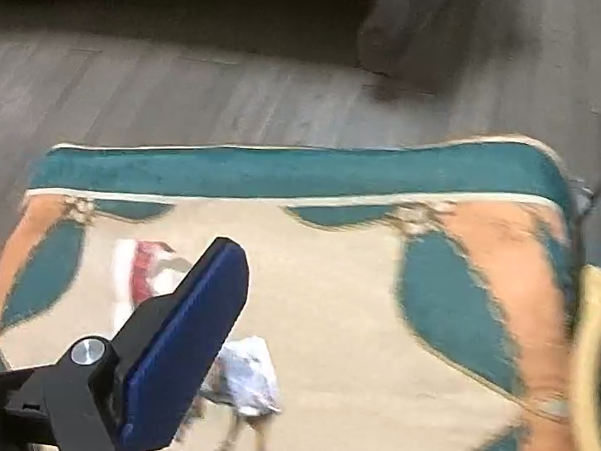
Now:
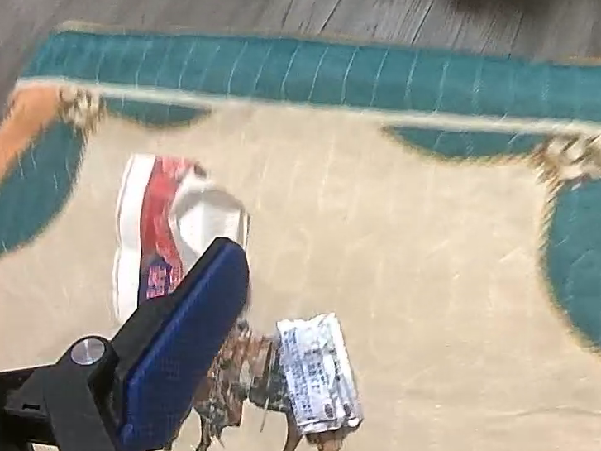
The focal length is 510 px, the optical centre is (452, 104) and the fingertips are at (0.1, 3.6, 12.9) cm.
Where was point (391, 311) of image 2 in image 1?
[295, 333]
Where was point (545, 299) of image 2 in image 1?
[398, 318]
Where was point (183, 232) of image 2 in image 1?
[157, 288]
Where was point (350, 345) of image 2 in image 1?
[271, 356]
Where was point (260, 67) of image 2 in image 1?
[203, 172]
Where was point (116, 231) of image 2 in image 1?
[113, 292]
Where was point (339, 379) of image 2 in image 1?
[265, 379]
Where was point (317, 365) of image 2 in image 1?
[250, 370]
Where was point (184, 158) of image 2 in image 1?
[156, 240]
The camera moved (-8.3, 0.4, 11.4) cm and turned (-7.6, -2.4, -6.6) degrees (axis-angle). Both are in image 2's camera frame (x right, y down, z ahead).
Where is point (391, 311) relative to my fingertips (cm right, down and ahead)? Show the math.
Match in image 1: (295, 333)
Lens distortion: too large to triangulate
Depth ≈ 23.3 cm
Right of the camera ≈ -3.0 cm
Down from the camera ≈ 10.1 cm
From the fingertips = (right, down, depth) - fingertips = (-3.0, 10.1, 23.3) - (0.1, 3.6, 12.9) = (-3.1, 6.5, 10.4) cm
Between the fingers? no
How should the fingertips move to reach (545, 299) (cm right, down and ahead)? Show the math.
Match in image 1: (398, 318)
Lens distortion: too large to triangulate
Depth ≈ 23.3 cm
Right of the camera ≈ 4.5 cm
Down from the camera ≈ 9.5 cm
From the fingertips = (right, down, depth) - fingertips = (4.5, 9.5, 23.3) - (0.1, 3.6, 12.9) = (4.4, 5.9, 10.4) cm
Between the fingers? no
